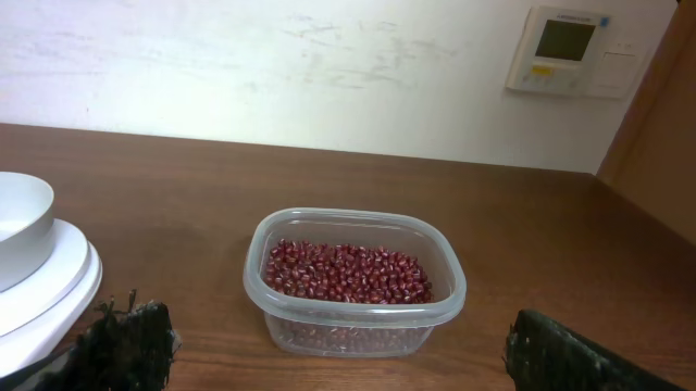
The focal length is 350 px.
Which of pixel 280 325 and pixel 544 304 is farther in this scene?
pixel 544 304

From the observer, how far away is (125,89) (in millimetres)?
553

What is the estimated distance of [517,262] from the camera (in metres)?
0.408

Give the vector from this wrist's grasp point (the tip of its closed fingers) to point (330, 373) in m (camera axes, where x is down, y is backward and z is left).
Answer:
(0.098, -0.167, 0.011)

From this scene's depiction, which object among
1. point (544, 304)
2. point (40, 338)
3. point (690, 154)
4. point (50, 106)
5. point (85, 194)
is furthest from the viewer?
point (50, 106)

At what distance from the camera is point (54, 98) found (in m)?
0.552

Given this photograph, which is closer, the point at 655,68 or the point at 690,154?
the point at 690,154

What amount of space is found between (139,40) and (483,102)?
0.551m

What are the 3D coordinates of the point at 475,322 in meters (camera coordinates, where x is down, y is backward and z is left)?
(0.117, -0.322, -0.120)

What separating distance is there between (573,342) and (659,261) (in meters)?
0.517

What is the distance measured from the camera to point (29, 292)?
0.248m

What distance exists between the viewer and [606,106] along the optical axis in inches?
24.27

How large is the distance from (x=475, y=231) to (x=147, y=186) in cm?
42.8

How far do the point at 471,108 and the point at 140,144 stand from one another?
0.546m

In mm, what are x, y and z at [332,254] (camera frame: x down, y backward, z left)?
(51, -303, 11)

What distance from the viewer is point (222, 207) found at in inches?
17.03

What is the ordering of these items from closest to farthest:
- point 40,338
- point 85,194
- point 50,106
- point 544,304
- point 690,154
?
point 40,338 < point 544,304 < point 85,194 < point 690,154 < point 50,106

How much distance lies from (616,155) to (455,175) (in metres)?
0.319

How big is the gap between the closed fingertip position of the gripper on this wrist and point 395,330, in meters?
0.171

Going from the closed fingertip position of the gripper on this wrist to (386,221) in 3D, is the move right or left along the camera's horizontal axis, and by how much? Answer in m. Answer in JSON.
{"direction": "right", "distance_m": 0.038}

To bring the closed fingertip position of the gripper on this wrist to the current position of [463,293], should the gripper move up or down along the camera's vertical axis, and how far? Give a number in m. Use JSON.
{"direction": "down", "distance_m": 0.035}

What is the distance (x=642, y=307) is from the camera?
0.365m

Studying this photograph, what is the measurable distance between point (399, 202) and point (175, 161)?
0.334 meters

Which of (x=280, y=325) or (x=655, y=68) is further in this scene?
(x=655, y=68)

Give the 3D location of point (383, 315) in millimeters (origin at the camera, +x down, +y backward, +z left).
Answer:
(77, -224, -24)

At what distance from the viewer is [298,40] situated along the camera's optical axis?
1.753 feet

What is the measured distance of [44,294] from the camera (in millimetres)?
250
